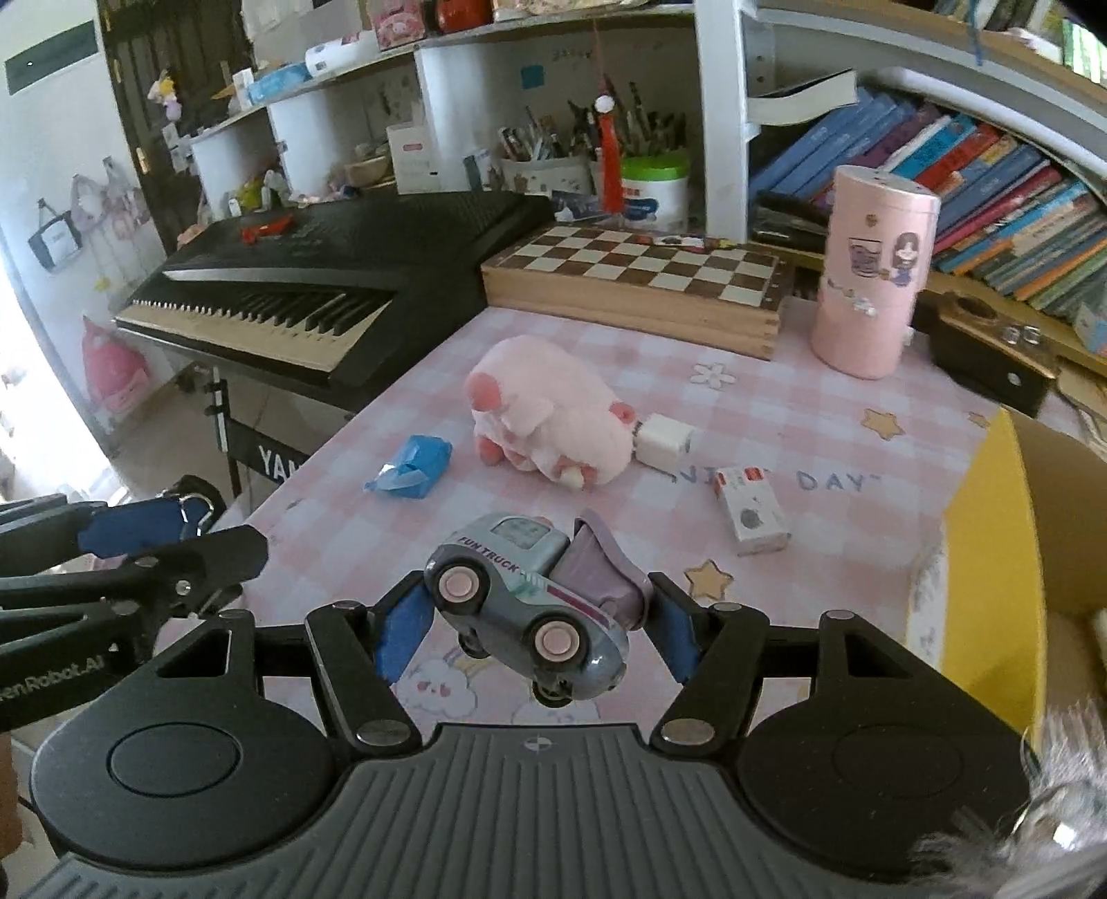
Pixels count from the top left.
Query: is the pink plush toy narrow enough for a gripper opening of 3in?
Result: No
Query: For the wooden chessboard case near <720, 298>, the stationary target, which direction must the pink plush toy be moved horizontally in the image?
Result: Right
